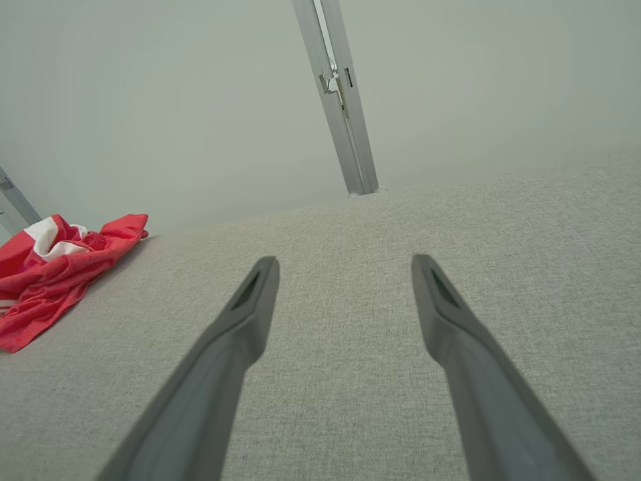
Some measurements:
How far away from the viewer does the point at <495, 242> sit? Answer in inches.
Roughly 11.3 inches.
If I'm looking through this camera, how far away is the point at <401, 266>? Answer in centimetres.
Close to 29.3 centimetres.
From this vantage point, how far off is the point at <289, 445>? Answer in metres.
0.199 metres or so.
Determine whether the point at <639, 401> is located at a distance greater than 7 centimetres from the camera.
yes
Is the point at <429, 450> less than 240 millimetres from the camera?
yes
